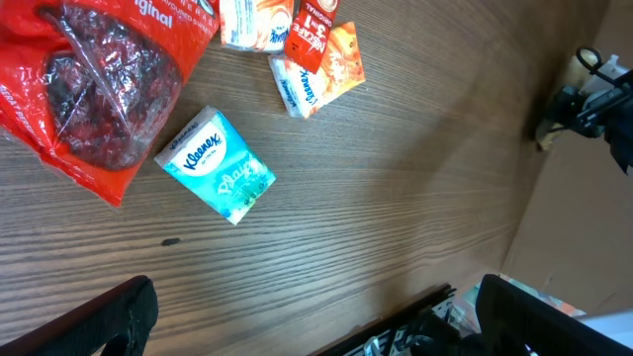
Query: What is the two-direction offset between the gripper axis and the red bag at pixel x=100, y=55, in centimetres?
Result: left by 9.3 centimetres, up by 6.0 centimetres
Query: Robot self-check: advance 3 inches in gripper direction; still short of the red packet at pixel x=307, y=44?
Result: yep
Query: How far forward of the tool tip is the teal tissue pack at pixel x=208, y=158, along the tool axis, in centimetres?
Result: 12.3 centimetres
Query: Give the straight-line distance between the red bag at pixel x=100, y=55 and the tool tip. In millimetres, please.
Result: 134 millimetres
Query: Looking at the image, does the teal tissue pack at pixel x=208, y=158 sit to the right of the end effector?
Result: nope
